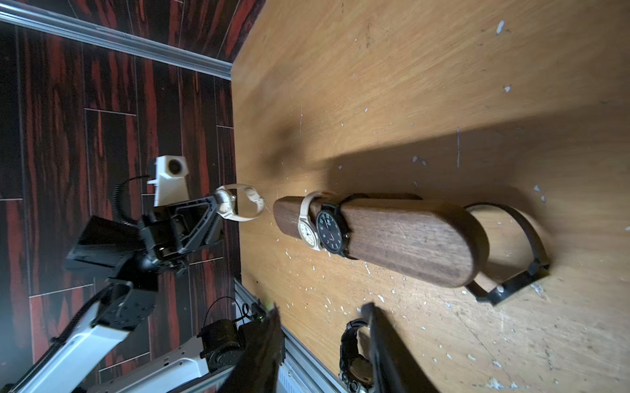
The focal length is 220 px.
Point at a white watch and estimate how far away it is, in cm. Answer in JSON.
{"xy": [226, 201], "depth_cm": 29.3}
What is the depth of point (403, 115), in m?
0.23
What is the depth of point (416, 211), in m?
0.14
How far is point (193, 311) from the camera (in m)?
0.75
